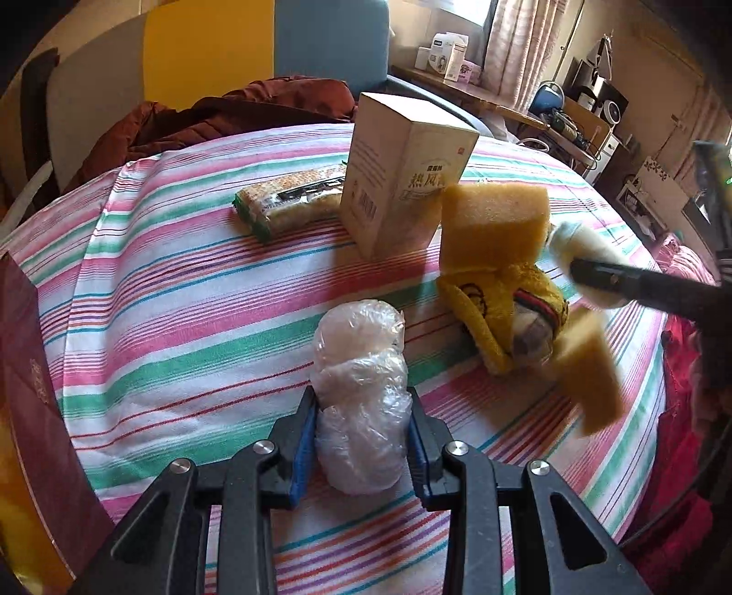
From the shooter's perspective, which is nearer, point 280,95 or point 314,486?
point 314,486

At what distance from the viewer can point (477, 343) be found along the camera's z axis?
13.5 centimetres

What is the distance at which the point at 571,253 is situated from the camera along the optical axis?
145 mm

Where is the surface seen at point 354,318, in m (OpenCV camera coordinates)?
(-0.002, -0.001, 0.106)

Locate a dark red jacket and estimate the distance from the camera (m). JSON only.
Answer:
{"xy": [220, 115], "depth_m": 0.312}

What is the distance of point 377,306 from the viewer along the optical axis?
111 mm

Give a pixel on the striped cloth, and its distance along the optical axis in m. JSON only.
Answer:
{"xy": [183, 321], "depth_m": 0.134}

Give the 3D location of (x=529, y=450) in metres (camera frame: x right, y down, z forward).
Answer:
(0.093, 0.072, 0.123)

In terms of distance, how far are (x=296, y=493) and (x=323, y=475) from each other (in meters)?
0.04

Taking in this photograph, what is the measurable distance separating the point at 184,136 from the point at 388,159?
14.43 inches

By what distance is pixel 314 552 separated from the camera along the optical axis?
86 millimetres

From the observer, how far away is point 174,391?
0.371 ft

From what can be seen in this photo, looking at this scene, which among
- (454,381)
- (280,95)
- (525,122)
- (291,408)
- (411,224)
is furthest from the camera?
(525,122)

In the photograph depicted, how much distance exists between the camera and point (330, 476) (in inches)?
3.79

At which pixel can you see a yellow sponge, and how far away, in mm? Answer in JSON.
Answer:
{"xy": [492, 227], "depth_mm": 133}

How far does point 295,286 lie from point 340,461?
101 mm

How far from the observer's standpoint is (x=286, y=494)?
0.205ft

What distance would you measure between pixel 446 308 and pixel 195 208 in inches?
8.02

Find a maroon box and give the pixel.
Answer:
(32, 389)

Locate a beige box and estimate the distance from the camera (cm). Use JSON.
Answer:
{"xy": [403, 174], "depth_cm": 12.6}

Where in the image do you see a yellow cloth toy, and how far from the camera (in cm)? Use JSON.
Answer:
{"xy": [508, 316], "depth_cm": 12.7}

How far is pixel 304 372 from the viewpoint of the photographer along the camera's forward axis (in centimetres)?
13.2

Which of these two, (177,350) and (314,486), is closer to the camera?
(314,486)
